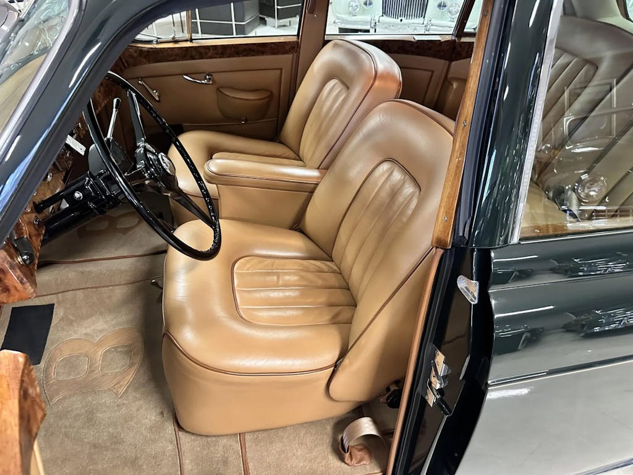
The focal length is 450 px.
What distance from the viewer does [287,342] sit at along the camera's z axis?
1.12 meters

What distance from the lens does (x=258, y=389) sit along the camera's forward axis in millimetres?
1111

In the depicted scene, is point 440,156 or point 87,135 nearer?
point 440,156

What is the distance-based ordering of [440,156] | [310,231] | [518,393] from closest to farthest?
[518,393]
[440,156]
[310,231]

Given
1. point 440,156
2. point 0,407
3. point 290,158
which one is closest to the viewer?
point 0,407

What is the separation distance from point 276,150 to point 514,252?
1563mm

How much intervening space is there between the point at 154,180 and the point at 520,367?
3.30 ft

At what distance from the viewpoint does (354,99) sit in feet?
5.67

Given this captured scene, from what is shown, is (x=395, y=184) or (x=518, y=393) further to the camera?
(x=395, y=184)

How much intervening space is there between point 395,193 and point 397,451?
25.6 inches

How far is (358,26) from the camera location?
2465mm

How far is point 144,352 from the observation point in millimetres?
1601

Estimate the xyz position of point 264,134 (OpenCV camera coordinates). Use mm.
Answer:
(-288, -574, 2523)

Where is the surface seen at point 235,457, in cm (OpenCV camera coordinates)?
(-23, 64, 130)

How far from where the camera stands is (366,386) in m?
1.14

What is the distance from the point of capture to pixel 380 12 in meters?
2.49

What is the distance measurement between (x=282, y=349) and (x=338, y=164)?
67 cm

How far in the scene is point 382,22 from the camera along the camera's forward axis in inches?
99.0

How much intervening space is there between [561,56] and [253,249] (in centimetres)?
105

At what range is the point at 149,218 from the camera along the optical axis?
43.1 inches

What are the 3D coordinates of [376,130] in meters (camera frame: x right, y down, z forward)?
(0.18, -0.32, 1.35)

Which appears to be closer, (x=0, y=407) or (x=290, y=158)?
(x=0, y=407)

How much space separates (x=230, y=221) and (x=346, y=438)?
2.69 ft
